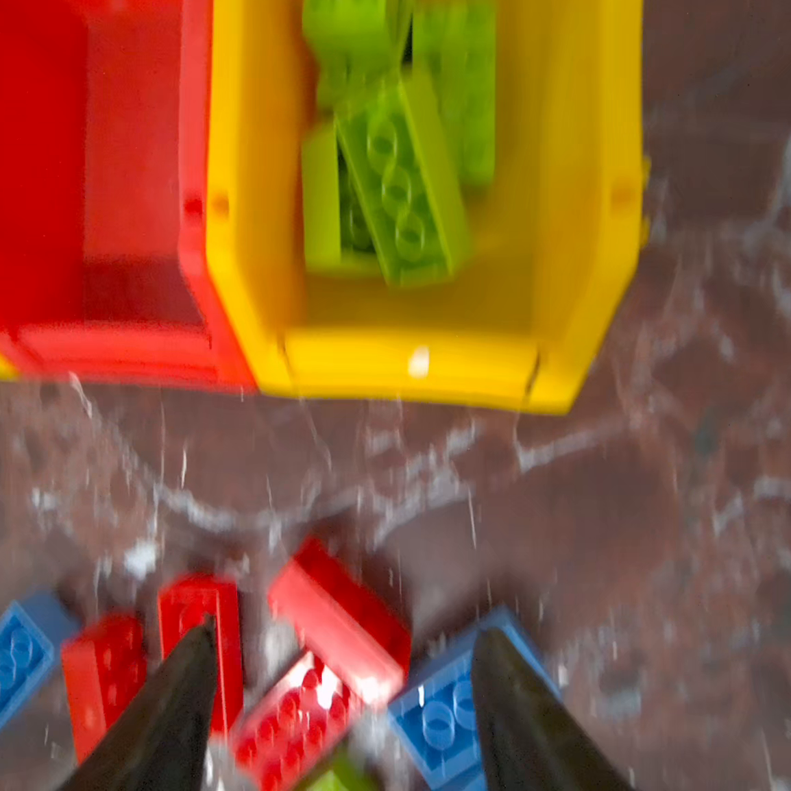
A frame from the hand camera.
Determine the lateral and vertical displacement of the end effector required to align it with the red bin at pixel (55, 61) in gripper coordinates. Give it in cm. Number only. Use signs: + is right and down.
-13.5, -11.7
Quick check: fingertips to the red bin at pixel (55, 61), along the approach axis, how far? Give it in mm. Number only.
193
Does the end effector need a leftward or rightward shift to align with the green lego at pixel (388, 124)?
right
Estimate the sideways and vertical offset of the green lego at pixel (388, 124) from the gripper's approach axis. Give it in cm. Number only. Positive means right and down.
1.6, -9.1
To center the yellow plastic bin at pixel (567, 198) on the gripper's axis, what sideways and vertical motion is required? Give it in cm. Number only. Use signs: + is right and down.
7.3, -7.1
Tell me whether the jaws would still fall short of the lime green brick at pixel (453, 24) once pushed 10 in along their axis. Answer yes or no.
No
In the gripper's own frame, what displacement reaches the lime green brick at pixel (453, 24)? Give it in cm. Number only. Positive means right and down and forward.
4.2, -12.3, 15.4
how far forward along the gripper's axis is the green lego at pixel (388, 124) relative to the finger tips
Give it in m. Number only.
0.122
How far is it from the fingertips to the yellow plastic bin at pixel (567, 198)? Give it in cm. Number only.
14.1
